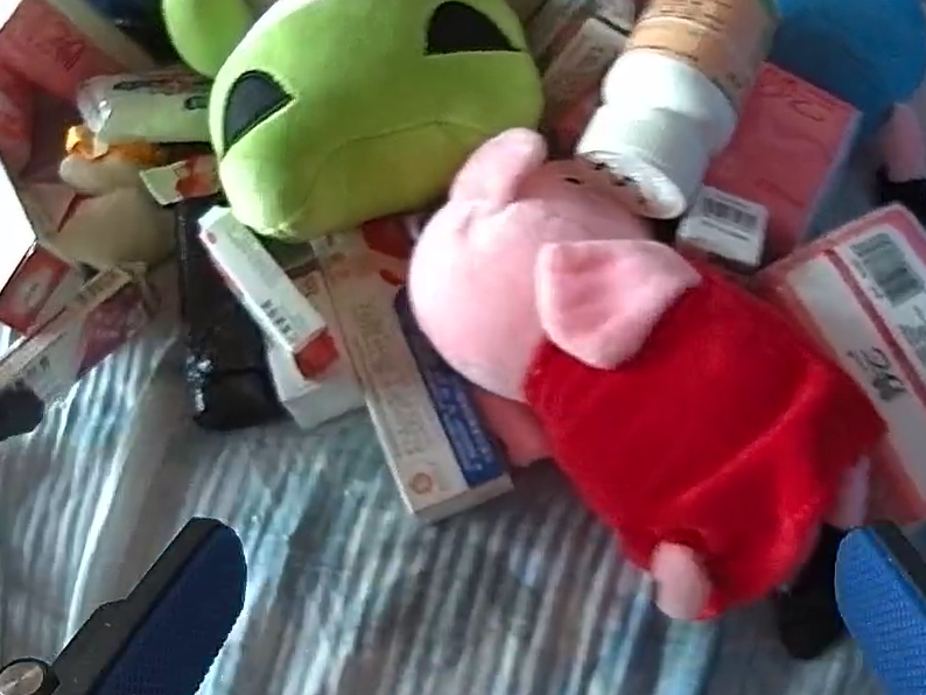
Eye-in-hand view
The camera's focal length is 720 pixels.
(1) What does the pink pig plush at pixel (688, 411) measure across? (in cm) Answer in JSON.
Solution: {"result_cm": 8.1}
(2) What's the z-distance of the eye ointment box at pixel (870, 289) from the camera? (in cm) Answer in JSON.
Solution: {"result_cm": 25.9}
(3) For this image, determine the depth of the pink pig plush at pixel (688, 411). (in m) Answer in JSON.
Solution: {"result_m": 0.204}
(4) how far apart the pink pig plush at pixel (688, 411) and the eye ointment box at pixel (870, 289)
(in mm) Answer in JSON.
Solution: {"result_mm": 108}
